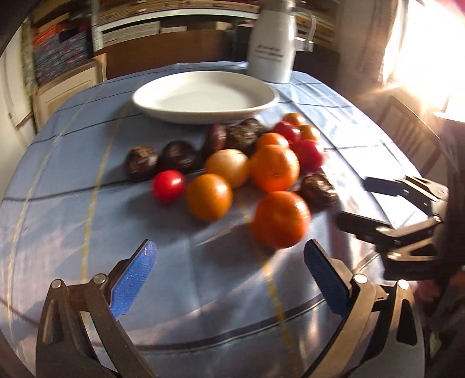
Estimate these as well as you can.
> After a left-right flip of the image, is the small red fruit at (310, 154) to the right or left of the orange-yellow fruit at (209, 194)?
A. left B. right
A
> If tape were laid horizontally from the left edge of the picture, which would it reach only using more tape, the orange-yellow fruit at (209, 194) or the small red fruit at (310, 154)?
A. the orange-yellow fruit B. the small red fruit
B
